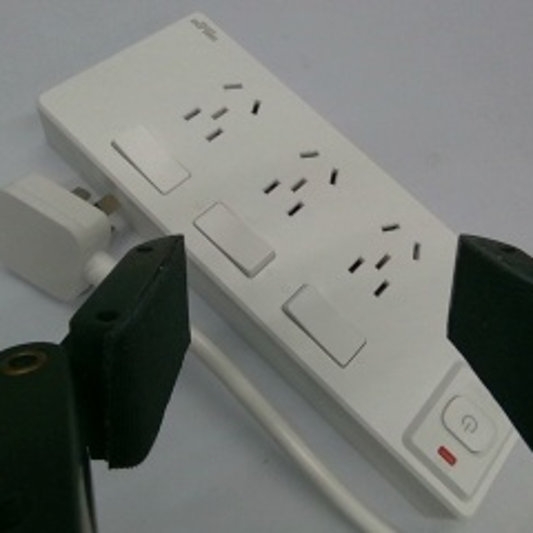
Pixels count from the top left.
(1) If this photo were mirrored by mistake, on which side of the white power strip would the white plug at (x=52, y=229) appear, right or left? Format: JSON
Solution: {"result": "right"}
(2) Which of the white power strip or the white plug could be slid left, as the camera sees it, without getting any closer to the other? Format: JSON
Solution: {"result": "the white plug"}
